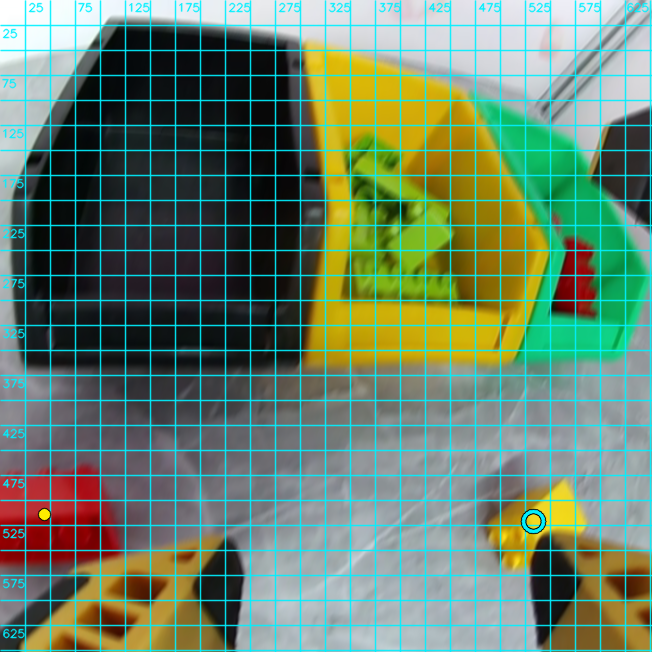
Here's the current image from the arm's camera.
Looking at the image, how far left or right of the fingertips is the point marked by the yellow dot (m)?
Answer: 0.117 m to the left
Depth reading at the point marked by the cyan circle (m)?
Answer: 0.197 m
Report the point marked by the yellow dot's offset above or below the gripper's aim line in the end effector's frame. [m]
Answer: 0.016 m down
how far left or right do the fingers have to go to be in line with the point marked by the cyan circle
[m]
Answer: 0.068 m to the right
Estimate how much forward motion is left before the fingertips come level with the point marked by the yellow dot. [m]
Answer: 0.008 m
